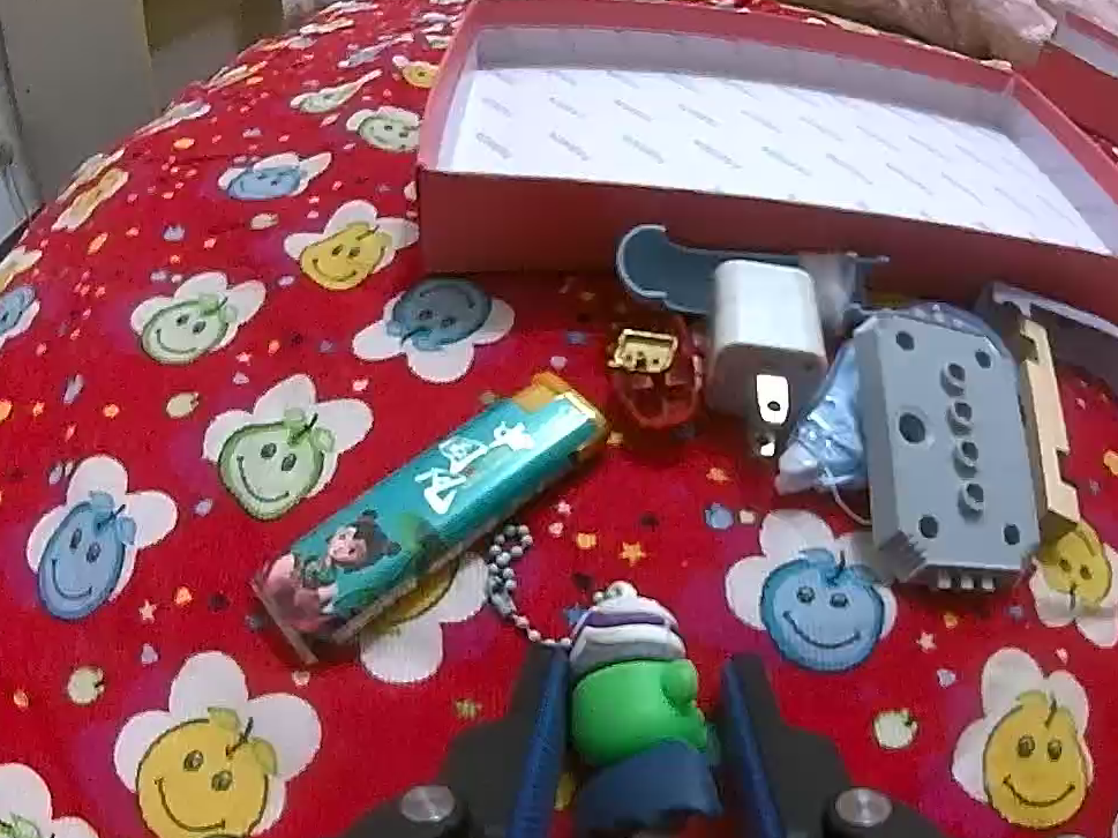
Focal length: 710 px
A straight line from the white charger plug near [768, 360] to the red box near [499, 146] would be 0.143 metres long.
Looking through the camera, the white charger plug near [768, 360] is about 0.152 metres away.
The teal lighter near [428, 510] appears at a camera distance of 0.133 metres.
